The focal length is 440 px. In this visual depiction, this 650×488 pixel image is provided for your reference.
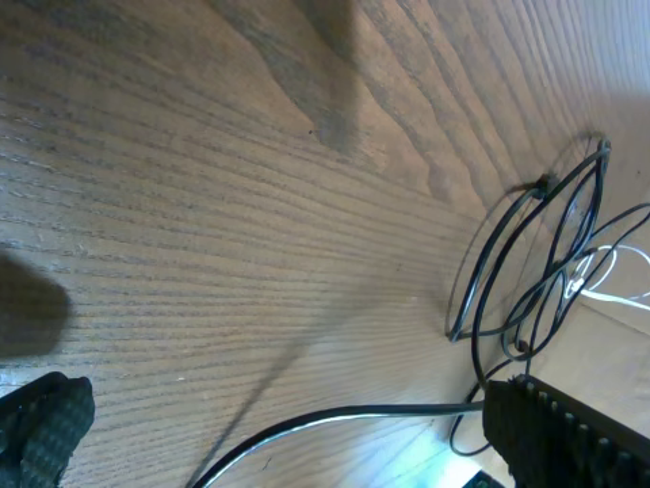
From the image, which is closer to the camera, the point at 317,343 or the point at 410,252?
the point at 317,343

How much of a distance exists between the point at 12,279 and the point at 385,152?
124 millimetres

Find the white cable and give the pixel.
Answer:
(619, 277)

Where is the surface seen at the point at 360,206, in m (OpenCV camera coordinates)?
(0.013, -0.014, 0.167)

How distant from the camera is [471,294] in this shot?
31.0 cm

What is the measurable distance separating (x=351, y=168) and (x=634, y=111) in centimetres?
43.7

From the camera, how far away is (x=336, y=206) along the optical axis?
15.6 cm

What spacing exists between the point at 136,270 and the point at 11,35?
56 mm

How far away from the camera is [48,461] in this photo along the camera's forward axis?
3.24 inches

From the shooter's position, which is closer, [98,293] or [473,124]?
[98,293]

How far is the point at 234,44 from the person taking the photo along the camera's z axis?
100 millimetres

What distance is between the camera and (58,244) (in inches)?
3.48

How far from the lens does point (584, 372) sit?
866 millimetres

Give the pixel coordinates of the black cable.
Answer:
(355,415)

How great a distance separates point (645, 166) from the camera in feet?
2.25

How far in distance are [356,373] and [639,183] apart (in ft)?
2.34

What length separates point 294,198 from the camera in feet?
0.45

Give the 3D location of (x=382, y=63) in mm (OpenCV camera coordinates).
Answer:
(18, -57, 141)

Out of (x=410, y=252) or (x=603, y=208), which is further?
(x=603, y=208)
